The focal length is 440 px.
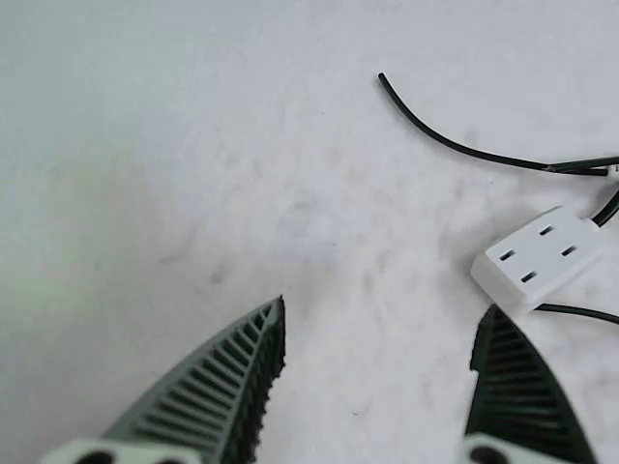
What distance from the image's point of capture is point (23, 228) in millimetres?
194

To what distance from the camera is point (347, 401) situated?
167 millimetres

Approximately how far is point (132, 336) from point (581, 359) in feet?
0.58

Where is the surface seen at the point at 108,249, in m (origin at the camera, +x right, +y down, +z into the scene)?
(-0.082, 0.010, 0.189)

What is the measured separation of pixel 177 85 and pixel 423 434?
0.18 m

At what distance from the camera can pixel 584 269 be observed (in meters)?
0.17

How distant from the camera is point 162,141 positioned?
203 millimetres

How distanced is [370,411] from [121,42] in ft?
0.67

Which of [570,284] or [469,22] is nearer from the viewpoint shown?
[570,284]

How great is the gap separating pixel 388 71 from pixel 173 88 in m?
0.10

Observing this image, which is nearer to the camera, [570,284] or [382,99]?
[570,284]

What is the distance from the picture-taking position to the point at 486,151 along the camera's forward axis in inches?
7.67

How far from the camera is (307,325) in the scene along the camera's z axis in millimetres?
176

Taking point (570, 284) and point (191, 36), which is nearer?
point (570, 284)

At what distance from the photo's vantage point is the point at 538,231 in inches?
6.75

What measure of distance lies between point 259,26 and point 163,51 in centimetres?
4.9

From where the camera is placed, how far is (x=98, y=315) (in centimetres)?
18.1

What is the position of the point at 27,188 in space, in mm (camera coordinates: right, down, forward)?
(-123, -17, 199)

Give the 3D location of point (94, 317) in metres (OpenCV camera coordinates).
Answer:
(-0.084, 0.037, 0.181)

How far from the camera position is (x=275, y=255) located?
185 mm

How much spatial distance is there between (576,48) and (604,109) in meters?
0.03
